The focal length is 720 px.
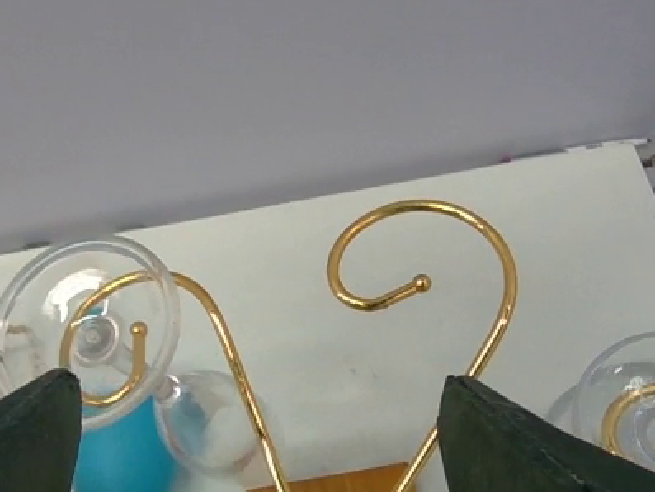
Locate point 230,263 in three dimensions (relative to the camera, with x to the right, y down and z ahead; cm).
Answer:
(-8.6, 1.6, 62.4)

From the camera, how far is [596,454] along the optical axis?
10.1cm

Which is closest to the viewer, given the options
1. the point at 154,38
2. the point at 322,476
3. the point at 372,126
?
the point at 154,38

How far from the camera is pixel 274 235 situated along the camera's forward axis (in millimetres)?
635

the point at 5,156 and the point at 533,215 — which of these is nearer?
the point at 5,156

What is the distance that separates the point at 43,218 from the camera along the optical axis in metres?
0.628

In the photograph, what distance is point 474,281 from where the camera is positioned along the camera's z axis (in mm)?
599

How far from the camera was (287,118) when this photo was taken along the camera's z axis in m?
0.571

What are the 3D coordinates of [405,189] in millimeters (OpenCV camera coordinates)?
(67, -50, 650)

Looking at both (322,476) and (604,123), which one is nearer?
(322,476)

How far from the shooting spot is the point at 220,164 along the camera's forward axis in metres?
0.606

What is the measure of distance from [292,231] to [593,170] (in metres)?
0.265

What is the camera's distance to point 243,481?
20.74 inches

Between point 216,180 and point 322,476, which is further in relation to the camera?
point 216,180

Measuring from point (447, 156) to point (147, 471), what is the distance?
0.369 m

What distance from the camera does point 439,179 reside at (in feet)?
2.143

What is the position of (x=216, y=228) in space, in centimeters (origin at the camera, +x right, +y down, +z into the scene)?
(-10.0, -1.5, 64.3)

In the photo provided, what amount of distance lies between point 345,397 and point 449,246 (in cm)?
15.8

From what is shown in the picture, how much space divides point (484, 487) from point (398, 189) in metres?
0.541

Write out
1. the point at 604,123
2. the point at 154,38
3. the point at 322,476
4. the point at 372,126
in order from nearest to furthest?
the point at 154,38
the point at 322,476
the point at 372,126
the point at 604,123

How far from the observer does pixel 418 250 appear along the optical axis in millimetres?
618

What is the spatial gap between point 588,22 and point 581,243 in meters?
0.175

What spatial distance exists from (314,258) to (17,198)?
25.9cm
